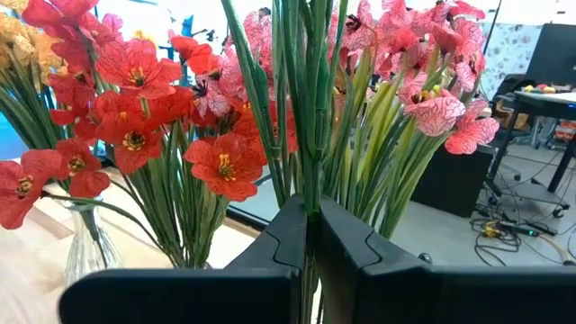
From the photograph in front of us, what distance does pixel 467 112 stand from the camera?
0.511ft

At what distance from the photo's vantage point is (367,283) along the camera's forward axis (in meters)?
0.054

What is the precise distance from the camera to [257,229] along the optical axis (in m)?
0.521

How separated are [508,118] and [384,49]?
10.679 ft

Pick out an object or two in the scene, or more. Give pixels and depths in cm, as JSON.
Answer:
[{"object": "pink-flower stem", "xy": [310, 135], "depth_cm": 9.3}]

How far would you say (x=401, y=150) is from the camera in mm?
146

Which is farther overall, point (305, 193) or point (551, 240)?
point (551, 240)

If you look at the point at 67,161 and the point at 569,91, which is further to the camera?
the point at 569,91

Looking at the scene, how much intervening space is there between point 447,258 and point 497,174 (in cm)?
166.3

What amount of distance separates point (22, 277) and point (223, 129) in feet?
1.339

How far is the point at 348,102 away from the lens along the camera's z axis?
14.2 centimetres

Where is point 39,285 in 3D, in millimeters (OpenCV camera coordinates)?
(-311, 159, 363)

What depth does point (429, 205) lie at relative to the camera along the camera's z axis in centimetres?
246.0

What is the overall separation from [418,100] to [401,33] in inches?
1.88

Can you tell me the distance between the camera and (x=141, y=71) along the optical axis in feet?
0.445

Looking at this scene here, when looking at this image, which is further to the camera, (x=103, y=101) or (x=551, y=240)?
(x=551, y=240)

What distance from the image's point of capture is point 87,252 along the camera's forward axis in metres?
0.310

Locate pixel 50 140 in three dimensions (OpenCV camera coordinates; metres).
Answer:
(-0.204, -0.016, 0.250)
